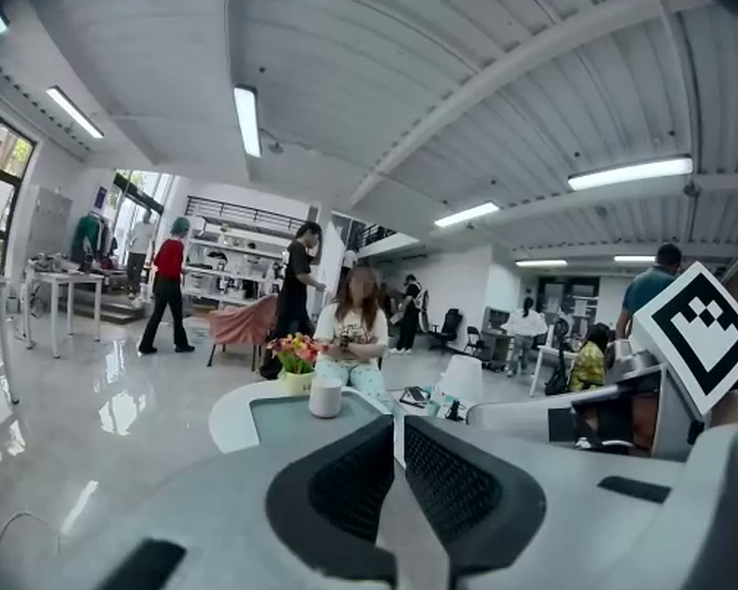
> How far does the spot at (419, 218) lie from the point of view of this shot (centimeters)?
452.6 cm
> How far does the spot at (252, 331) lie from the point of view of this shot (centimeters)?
229.3 cm
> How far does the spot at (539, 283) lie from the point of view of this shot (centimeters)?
502.6 cm
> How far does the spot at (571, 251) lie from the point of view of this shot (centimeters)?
347.2 cm
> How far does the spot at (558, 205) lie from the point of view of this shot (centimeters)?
230.4 cm
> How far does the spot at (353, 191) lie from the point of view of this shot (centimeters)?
385.9 cm
